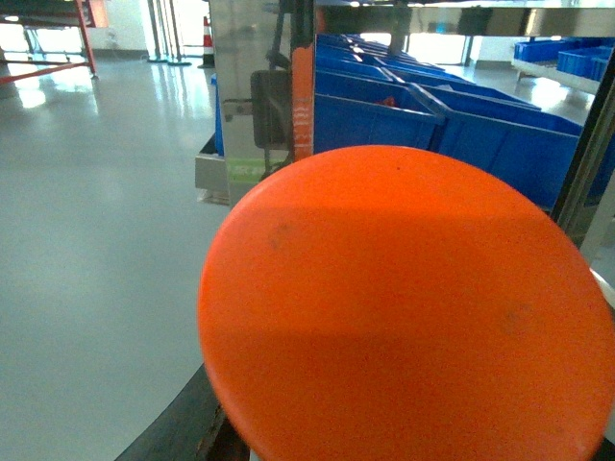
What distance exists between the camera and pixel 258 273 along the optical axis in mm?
70

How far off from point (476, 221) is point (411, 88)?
43.37 inches

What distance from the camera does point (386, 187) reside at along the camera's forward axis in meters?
0.076

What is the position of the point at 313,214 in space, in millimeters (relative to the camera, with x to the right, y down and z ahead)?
(0, -4, 73)

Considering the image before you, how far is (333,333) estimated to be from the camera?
0.214 feet

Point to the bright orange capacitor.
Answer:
(403, 307)

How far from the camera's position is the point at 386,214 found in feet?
0.238

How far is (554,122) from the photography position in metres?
1.116

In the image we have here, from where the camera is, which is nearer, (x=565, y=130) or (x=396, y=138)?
(x=396, y=138)

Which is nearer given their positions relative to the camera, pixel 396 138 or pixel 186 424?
pixel 186 424

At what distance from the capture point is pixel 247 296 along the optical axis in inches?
2.68

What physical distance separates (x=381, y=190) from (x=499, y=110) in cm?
124.6

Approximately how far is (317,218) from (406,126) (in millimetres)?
800

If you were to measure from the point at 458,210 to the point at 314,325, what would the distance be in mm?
35

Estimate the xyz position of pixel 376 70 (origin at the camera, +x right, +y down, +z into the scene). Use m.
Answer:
(0.229, -0.620, 1.423)

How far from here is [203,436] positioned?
64mm

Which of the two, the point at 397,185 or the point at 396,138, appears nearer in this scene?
the point at 397,185

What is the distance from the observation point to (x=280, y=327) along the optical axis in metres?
0.066
